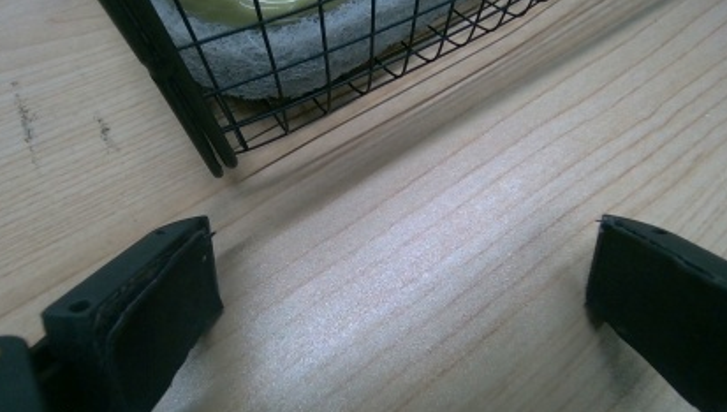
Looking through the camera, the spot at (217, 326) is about 9cm away.
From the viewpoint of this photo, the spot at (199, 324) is 8cm away.
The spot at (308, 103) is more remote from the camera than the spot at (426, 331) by 3cm.
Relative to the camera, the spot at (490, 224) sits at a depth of 11cm.
